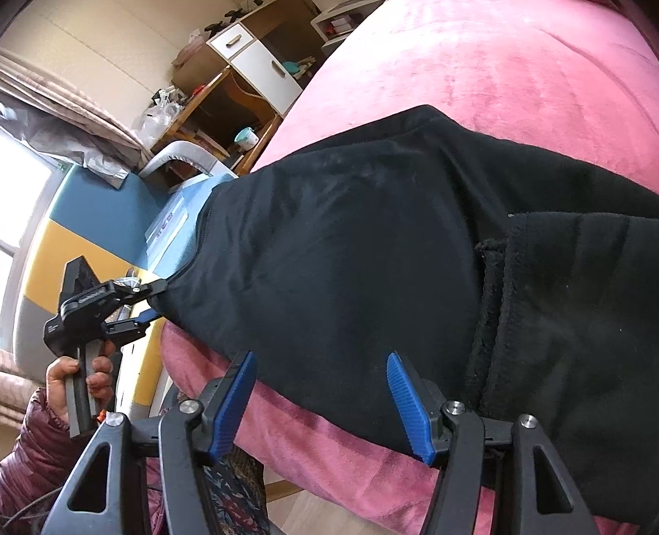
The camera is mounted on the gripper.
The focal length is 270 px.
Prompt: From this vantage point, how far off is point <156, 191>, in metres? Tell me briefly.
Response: Looks like 1.076 metres.

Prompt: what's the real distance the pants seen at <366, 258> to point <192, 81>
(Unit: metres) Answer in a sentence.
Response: It's about 1.696 metres.

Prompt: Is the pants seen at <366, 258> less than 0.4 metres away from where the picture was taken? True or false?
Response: true

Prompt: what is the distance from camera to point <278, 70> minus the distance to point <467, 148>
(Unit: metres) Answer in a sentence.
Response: It's 1.092 metres farther away.

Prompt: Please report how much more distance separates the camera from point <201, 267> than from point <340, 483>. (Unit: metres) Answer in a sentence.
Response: That's about 0.164 metres.

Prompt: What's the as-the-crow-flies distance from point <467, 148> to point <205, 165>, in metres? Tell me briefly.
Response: Around 0.864 metres, point to point.

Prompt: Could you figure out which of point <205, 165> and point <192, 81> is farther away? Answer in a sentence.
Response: It would be point <192, 81>.

